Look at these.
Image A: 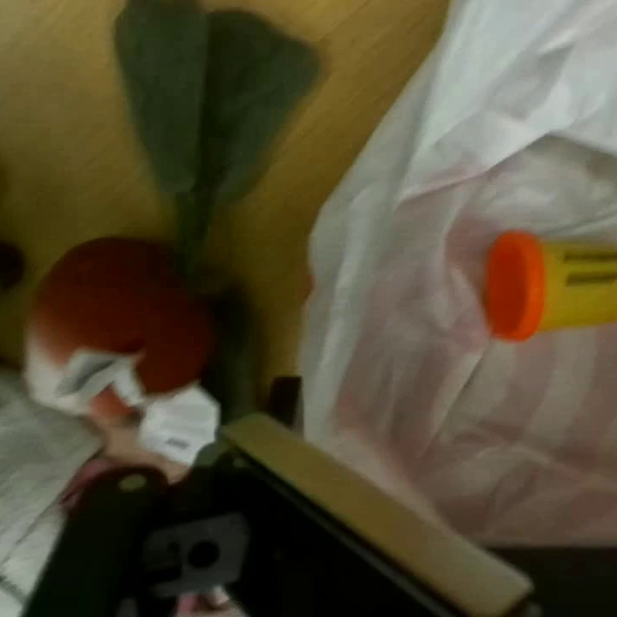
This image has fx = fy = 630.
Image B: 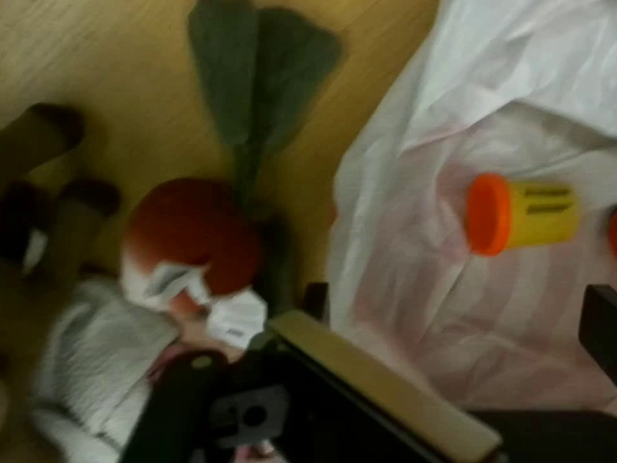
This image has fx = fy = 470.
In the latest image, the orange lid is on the right.
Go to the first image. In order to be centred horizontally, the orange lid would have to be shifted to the left.
